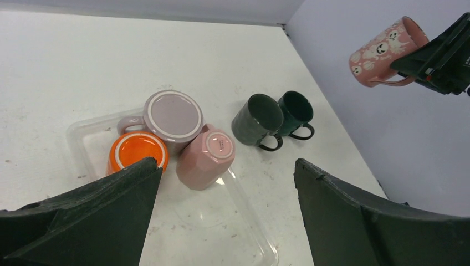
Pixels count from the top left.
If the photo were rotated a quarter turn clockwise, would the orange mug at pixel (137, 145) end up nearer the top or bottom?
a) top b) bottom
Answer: a)
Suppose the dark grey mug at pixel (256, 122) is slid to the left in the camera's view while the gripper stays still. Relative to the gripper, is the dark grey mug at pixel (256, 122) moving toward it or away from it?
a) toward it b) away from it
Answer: a)
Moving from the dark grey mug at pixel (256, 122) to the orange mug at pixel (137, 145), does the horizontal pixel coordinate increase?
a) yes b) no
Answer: b)
